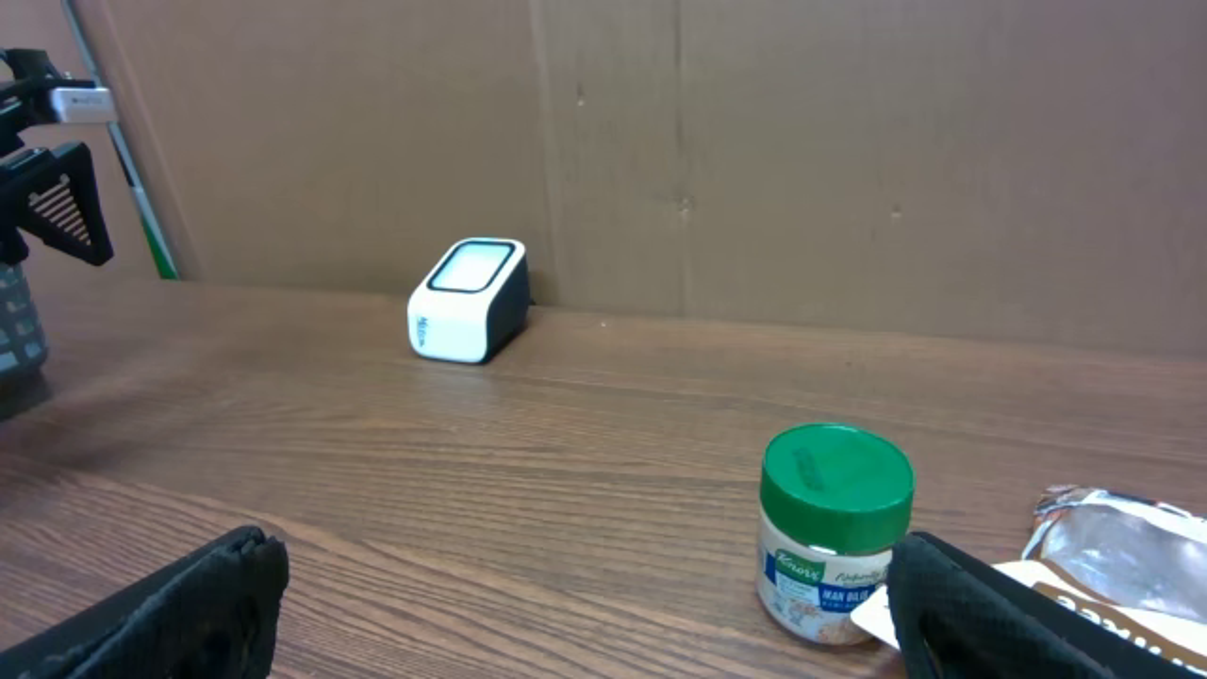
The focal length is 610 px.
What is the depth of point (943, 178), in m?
0.514
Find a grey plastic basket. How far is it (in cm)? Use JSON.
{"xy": [31, 355], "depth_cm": 55.9}
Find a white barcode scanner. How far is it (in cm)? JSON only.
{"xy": [466, 308], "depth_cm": 56.8}
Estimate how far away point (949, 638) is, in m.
0.081
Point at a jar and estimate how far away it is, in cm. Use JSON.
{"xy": [836, 491], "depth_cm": 26.1}
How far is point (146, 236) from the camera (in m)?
0.958
